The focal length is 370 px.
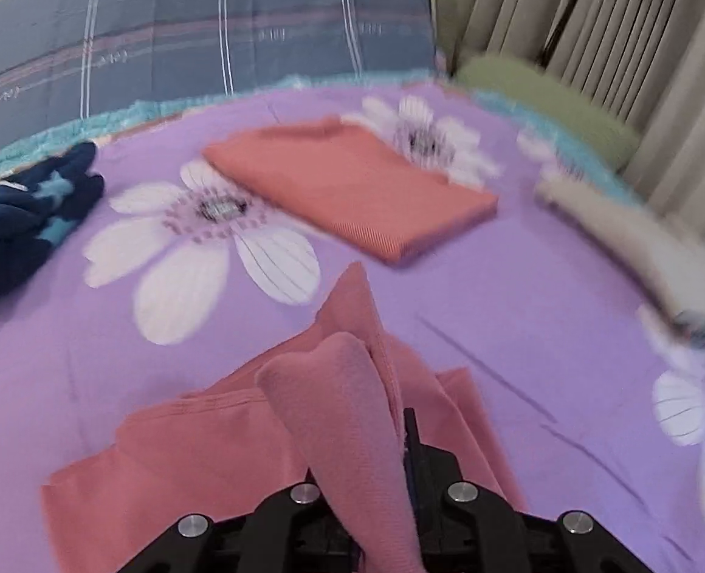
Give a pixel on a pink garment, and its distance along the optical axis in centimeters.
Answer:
(196, 466), 14.5 centimeters

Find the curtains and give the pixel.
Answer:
(694, 53)

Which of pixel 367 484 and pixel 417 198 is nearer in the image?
pixel 367 484

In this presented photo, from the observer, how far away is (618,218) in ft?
1.063

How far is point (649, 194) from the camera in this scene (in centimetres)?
77.2

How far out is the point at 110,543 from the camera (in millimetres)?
115

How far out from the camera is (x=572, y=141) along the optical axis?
65.6 cm

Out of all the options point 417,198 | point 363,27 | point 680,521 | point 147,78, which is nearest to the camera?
point 680,521

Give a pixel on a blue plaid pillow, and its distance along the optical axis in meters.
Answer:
(177, 35), 0.621 meters

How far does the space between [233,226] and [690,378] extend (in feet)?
1.276

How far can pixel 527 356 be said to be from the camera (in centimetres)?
21.4

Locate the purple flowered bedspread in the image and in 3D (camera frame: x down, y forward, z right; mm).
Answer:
(572, 321), at (23, 241, 161)

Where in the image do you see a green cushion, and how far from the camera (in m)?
[548,96], 0.771 m

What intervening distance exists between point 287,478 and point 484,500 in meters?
0.097

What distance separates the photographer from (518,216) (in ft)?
1.241

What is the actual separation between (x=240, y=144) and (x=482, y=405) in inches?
14.13

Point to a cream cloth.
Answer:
(633, 236)

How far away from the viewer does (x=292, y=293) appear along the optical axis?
22.9 centimetres

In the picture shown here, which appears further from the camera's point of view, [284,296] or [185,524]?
[284,296]

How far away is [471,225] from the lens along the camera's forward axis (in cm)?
33.2

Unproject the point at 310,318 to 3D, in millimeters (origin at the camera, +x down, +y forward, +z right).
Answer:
(18, 218, -25)

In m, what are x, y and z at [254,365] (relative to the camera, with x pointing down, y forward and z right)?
(0.040, 0.189, -0.052)

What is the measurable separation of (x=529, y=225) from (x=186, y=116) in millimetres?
493
